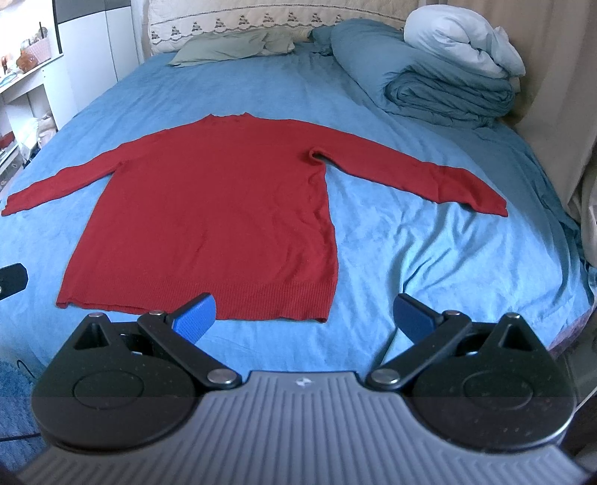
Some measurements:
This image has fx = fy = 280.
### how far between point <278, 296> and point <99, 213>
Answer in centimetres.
around 40.6 cm

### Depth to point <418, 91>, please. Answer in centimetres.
around 67.5 cm

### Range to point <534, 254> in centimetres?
around 42.0 cm

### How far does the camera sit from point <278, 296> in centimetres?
around 35.4 cm

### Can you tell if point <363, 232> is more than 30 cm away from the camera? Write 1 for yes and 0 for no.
1

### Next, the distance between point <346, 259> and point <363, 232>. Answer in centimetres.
around 6.8 cm

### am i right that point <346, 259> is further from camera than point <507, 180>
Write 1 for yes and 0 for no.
0

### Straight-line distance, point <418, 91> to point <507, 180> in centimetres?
around 35.9 cm

